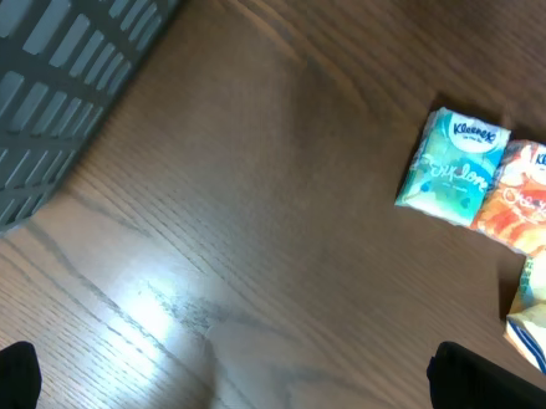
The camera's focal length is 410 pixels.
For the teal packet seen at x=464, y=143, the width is 0.055m.
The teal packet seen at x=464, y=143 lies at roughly 0.281m from the camera.
